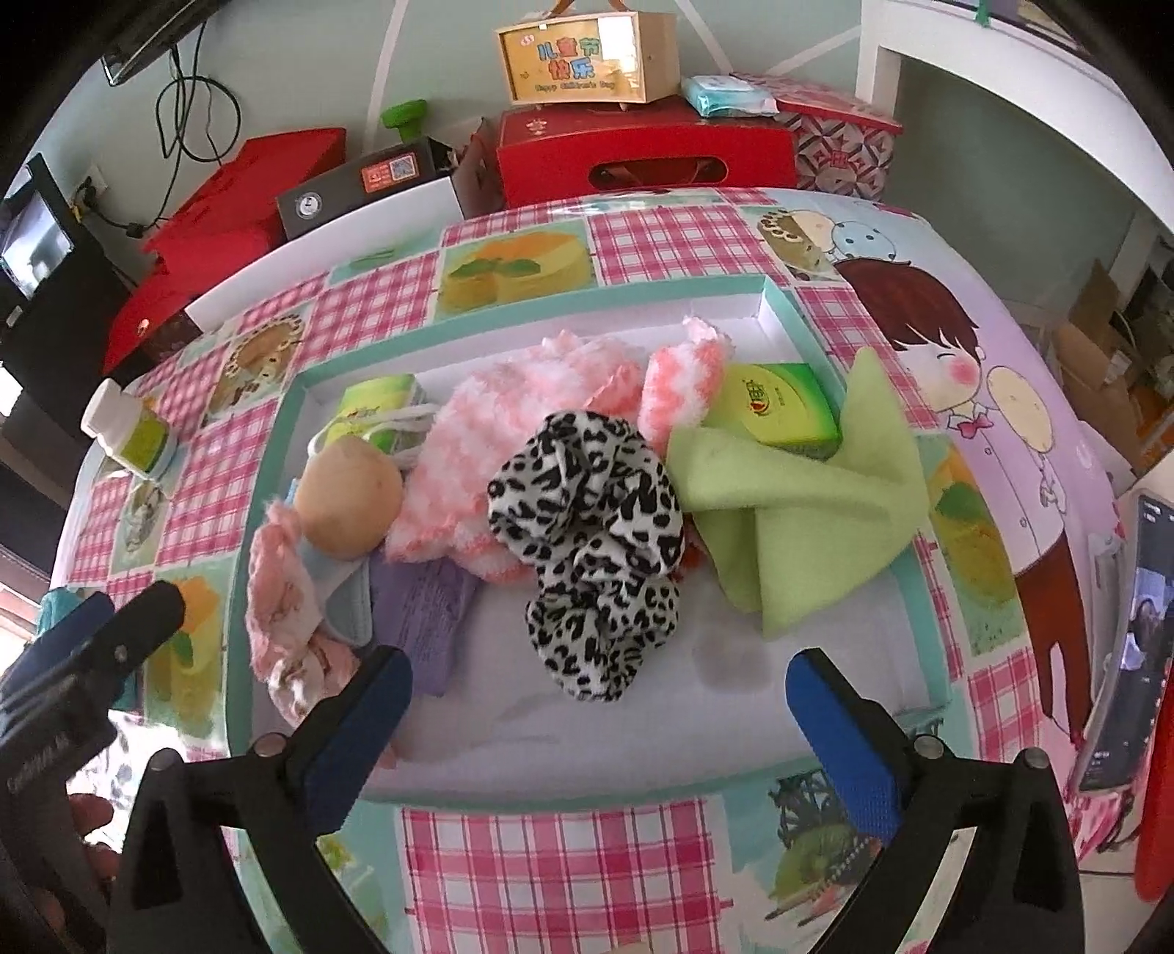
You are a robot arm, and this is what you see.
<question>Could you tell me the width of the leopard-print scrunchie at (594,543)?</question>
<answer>5.3cm.</answer>
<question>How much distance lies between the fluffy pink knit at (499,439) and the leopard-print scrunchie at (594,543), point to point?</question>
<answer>6.9cm.</answer>
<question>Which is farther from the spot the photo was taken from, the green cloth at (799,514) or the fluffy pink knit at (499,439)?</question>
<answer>The fluffy pink knit.</answer>
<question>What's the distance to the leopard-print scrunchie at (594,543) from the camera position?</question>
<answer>14.3cm.</answer>
